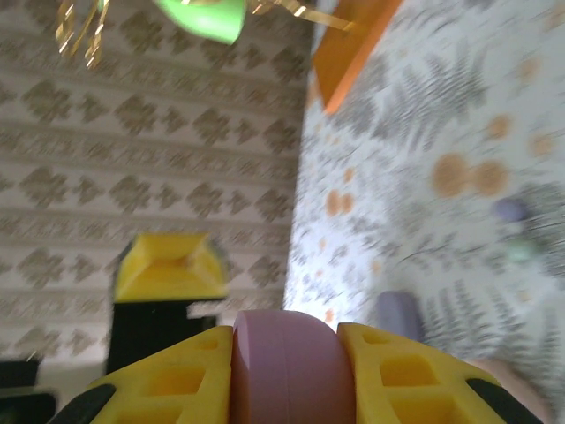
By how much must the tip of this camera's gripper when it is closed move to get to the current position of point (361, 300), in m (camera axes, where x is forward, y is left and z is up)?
(0.330, -0.093, -0.074)

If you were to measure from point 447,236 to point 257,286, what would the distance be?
0.495 m

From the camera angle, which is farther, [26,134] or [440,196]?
[26,134]

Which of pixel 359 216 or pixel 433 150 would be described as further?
pixel 359 216

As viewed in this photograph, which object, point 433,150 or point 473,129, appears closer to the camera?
point 473,129

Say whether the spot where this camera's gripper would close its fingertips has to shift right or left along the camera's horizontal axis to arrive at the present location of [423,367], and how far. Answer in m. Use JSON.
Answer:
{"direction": "right", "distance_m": 0.027}

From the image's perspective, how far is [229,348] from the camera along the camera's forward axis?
0.077m

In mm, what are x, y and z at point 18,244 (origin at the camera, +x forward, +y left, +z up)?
(579, 454, -55)

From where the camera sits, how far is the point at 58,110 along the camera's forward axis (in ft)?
1.877

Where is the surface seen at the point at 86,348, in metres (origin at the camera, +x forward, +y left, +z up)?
(0.639, 0.371, -0.256)

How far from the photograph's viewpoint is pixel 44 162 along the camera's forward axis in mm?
576

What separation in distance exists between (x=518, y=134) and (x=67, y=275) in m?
0.689

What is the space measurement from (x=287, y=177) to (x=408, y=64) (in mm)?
385

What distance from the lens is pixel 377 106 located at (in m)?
0.420

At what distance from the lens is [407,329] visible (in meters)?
0.316

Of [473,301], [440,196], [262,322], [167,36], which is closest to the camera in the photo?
[262,322]

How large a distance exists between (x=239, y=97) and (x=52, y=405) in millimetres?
595

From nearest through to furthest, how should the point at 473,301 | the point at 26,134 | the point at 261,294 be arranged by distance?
the point at 473,301
the point at 26,134
the point at 261,294

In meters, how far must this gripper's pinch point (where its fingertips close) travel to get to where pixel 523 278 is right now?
0.222

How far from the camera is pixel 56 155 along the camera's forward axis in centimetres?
58.1

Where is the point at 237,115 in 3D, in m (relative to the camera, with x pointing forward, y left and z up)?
(0.671, 0.094, 0.188)

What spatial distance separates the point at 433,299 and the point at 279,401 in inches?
11.45

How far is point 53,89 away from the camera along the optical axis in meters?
0.566

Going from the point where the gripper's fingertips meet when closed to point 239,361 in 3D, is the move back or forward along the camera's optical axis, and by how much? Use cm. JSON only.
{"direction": "back", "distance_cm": 2.2}

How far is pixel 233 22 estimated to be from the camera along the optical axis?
0.449m

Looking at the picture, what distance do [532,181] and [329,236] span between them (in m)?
0.300

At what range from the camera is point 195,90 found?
0.639 m
